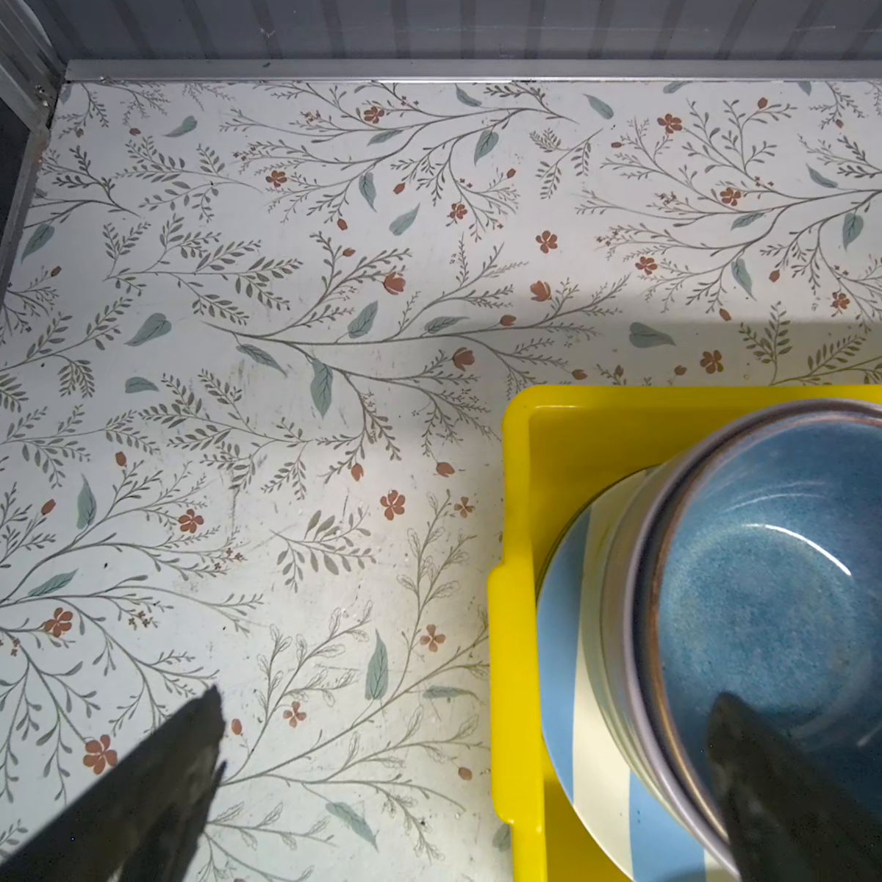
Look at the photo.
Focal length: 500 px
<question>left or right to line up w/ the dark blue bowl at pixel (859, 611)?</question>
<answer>Looks like right.</answer>
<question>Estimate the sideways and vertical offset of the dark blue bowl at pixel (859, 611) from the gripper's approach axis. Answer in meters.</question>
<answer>Aligning the claw with the dark blue bowl at pixel (859, 611) in the gripper's frame takes 0.168 m to the right and 0.063 m down.</answer>
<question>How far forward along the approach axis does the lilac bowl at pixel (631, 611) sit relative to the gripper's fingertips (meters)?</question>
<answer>About 0.055 m along the axis.</answer>
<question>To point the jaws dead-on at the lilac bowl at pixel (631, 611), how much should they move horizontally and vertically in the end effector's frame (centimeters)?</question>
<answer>Aligning the claw with the lilac bowl at pixel (631, 611) in the gripper frame takes 5.6 cm to the right and 2.7 cm down.</answer>
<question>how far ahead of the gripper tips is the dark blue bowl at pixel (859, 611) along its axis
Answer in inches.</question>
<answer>The dark blue bowl at pixel (859, 611) is 3.6 in ahead.</answer>
